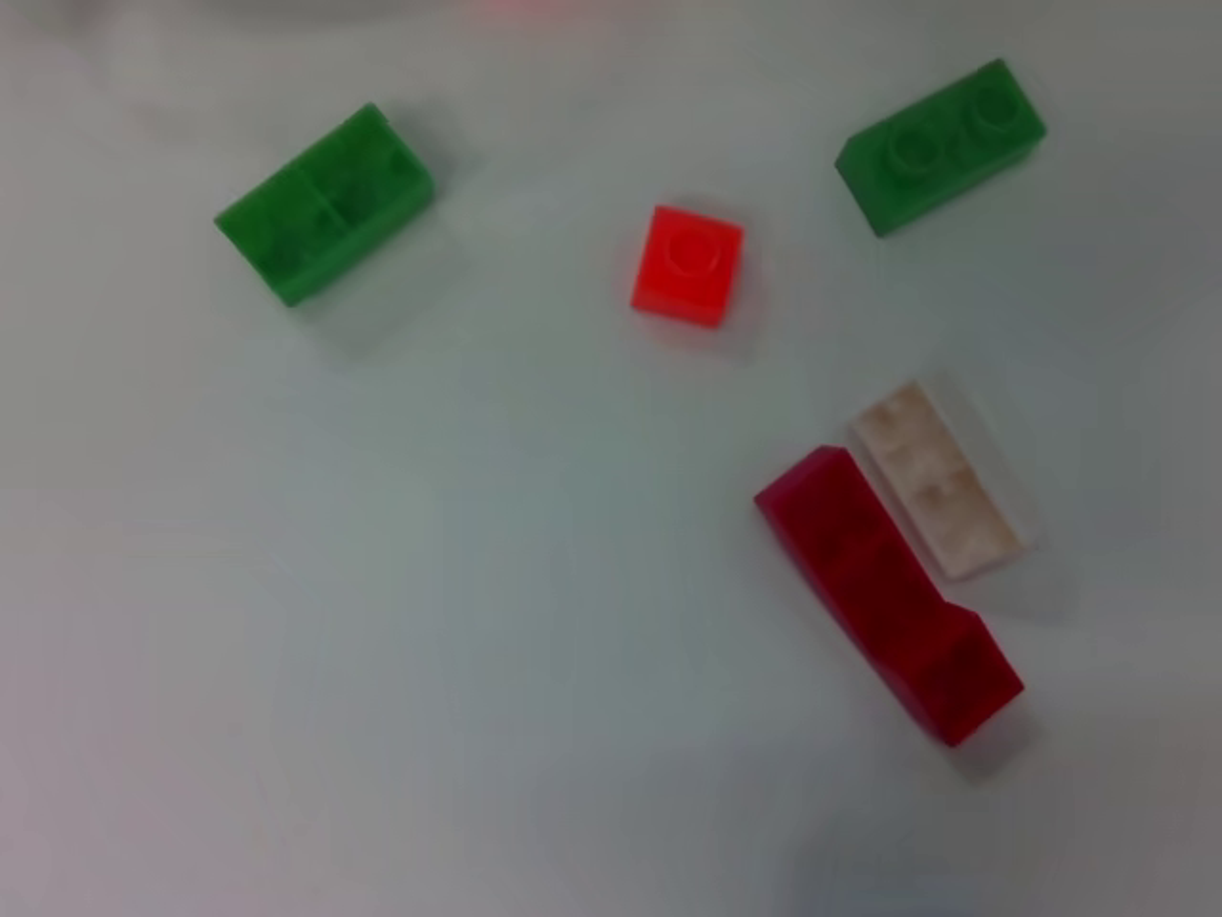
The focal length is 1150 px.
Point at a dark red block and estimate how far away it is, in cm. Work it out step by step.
Location: (888, 595)
Edge pixels: (789, 471), (987, 719)
Size in pixels = √((987 − 789)² + (719 − 471)²) = 317 px
Physical size ≈ 5.1 cm
Depth = focal length × physical size ÷ size in pixels = 1150 × 5.1 ÷ 317 = 18.5 cm
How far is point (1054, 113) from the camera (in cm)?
21.0
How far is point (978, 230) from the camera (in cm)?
20.6
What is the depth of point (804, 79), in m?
0.208
